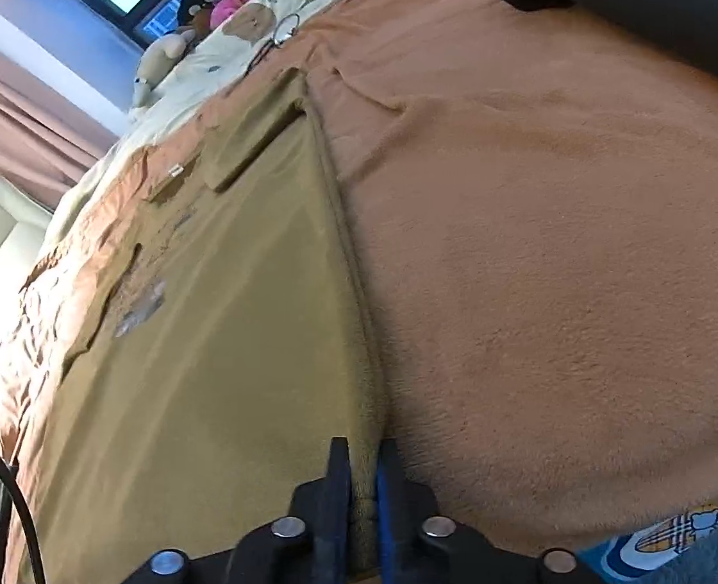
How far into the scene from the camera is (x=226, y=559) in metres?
0.069

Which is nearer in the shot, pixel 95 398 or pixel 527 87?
pixel 527 87

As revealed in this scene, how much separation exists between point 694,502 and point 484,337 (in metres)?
0.089

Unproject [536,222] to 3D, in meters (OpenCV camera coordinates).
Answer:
(0.070, -0.029, 0.149)

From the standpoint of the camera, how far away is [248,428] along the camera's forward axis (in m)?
0.175

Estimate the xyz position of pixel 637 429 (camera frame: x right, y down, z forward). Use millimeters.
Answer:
(79, 36, 90)

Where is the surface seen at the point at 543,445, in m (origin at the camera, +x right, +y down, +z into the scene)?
(0.055, 0.044, 0.105)

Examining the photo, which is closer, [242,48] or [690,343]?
[690,343]

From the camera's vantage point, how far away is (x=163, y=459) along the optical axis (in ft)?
0.649

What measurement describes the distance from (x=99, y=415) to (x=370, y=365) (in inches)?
11.39

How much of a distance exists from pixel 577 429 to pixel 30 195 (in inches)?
81.91

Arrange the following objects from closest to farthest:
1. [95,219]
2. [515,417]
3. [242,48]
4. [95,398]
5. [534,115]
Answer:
[515,417]
[534,115]
[95,398]
[95,219]
[242,48]

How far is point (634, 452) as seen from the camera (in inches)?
3.41

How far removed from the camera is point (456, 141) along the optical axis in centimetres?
20.6

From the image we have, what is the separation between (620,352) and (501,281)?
5.2 cm

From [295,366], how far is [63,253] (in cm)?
119.7

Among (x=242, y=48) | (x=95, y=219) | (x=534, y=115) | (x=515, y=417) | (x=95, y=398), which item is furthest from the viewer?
(x=242, y=48)

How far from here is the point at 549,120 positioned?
17.4cm

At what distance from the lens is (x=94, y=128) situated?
1374 mm

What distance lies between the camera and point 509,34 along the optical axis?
24.3 cm

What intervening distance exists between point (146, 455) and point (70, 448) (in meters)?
0.187

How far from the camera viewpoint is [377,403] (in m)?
0.132

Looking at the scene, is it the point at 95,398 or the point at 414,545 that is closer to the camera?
the point at 414,545
